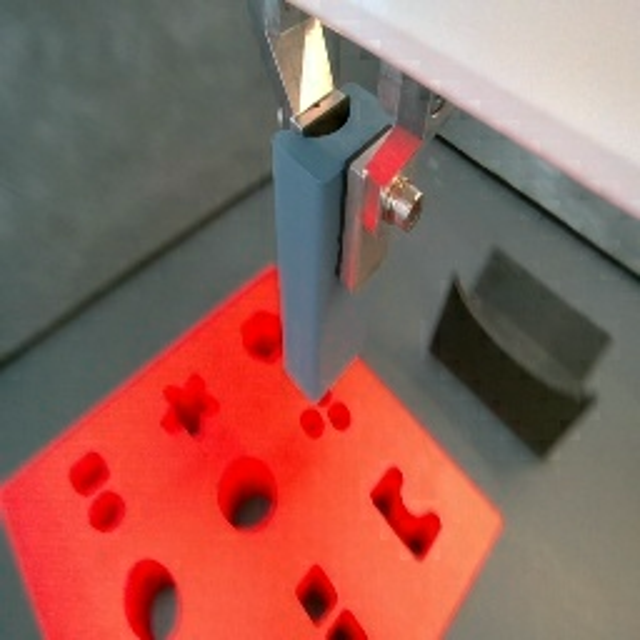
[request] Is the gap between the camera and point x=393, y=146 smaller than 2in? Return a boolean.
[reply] False
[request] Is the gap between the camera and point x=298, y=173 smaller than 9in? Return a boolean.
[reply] True
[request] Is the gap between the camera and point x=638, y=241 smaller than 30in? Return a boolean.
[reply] True
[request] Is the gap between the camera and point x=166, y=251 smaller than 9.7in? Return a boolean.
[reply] False
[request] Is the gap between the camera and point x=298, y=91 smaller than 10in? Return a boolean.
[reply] True
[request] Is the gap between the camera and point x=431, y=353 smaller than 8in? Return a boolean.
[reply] False
